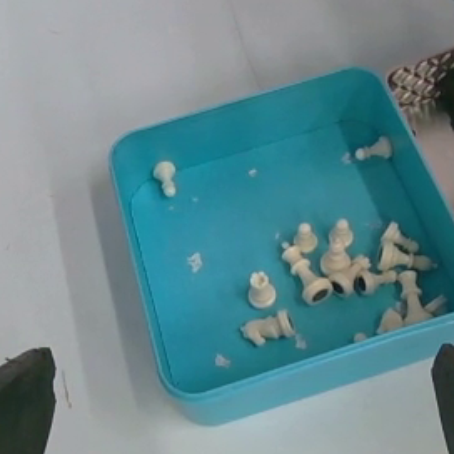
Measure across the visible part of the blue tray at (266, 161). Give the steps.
Physical size ≈ 19.4 cm
Edges: (250, 97), (340, 384)
Apparent size = √((340 - 250)² + (384 - 97)²) = 301 px
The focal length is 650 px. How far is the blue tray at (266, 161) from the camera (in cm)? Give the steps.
Distance from the camera = focal length · physical size / apparent size = 650 · 19.4 / 301 = 41.9 cm
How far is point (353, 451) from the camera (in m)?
0.372
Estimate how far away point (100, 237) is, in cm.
45.3
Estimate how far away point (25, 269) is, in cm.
44.8
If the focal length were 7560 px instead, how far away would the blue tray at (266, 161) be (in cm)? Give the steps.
Distance from the camera = focal length · physical size / apparent size = 7560 · 19.4 / 301 = 487.3 cm
